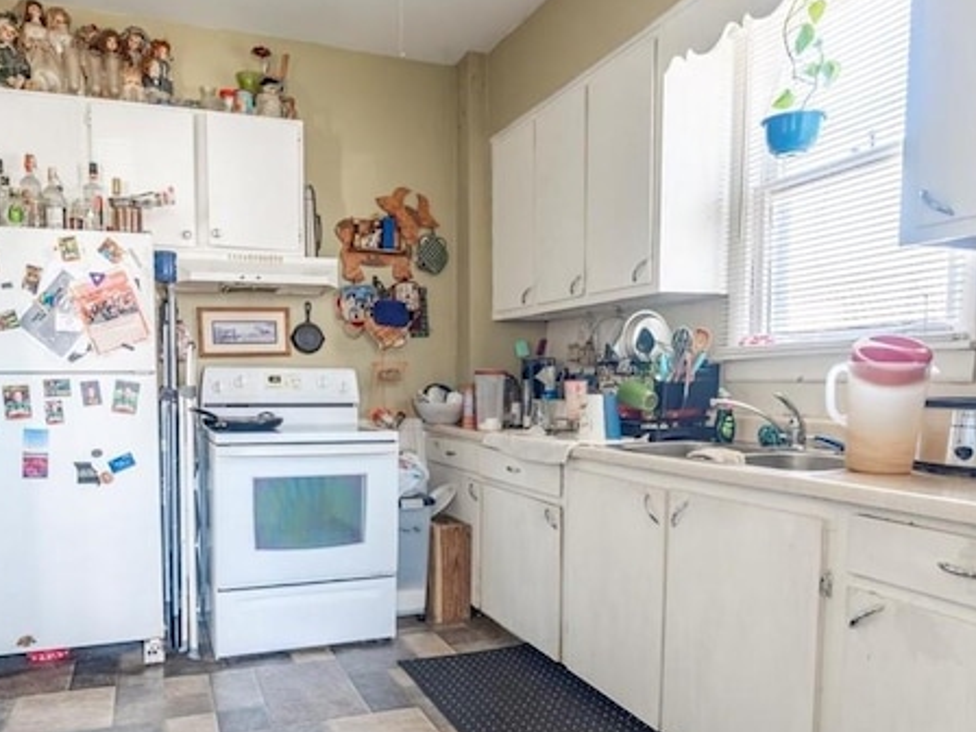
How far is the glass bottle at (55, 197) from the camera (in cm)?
264.6
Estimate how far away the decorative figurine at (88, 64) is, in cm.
307.0
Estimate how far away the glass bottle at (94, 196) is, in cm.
275.0
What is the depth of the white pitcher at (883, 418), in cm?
157.6
